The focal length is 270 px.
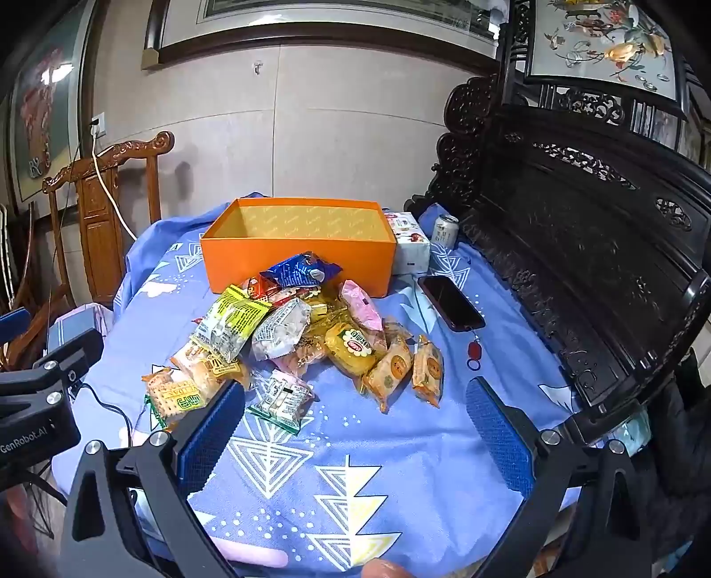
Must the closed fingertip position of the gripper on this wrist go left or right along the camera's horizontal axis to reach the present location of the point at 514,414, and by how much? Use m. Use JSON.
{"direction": "right", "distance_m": 0.054}

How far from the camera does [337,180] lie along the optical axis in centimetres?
73.4

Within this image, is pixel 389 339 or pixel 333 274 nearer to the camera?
pixel 389 339

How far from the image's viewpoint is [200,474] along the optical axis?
0.215ft

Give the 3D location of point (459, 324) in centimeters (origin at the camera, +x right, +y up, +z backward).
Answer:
(18.2, -3.9, -46.6)

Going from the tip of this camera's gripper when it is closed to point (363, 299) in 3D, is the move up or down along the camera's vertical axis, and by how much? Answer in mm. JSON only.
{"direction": "up", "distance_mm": 41}

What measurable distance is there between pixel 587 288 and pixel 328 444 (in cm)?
47.2

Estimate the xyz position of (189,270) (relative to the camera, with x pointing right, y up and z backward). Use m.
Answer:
(-0.373, 0.071, -0.526)

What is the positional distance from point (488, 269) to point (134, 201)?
1.119 m

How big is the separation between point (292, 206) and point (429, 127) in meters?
0.452

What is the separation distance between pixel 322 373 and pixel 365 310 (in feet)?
0.348

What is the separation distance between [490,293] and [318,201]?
0.438 m

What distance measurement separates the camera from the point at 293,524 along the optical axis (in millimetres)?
205

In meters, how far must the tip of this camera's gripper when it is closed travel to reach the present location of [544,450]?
0.089

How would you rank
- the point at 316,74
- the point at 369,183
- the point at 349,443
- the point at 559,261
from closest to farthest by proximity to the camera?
the point at 349,443 → the point at 559,261 → the point at 316,74 → the point at 369,183

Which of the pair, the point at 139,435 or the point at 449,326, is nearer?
the point at 139,435

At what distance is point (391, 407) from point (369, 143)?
670mm

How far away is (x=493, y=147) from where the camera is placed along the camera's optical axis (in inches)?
22.69

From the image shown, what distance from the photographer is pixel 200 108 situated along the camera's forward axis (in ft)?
1.751

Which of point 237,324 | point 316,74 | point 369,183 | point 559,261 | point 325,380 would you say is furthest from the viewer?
point 369,183

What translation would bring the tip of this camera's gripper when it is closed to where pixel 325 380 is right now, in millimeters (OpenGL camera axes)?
(-43, -69, -231)

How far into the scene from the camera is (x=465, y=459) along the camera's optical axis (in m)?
0.274

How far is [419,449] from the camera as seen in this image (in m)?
0.286

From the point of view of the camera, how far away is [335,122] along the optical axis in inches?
24.54

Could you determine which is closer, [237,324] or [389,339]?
[237,324]

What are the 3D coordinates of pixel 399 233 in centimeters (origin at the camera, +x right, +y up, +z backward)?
(9.0, 14.7, -56.4)

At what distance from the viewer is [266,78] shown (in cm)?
51.8
